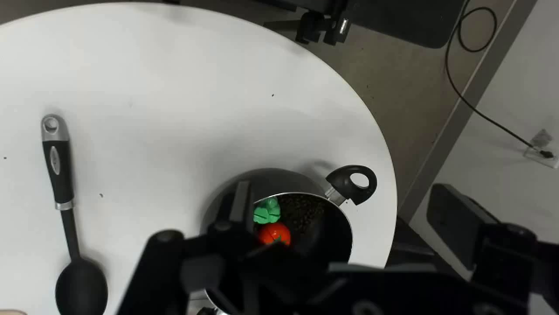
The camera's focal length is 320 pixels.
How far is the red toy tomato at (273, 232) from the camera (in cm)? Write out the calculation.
True span ≈ 5.6 cm
Opposite edges: (258, 231), (290, 234)
Span in pixels = √((290 - 258)² + (234 - 231)²) = 32 px
Depth = focal length · true span / span in pixels = 320 · 5.6 / 32 = 56.0 cm
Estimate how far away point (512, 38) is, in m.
1.503
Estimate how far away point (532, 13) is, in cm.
144.2
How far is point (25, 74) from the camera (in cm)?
39.7
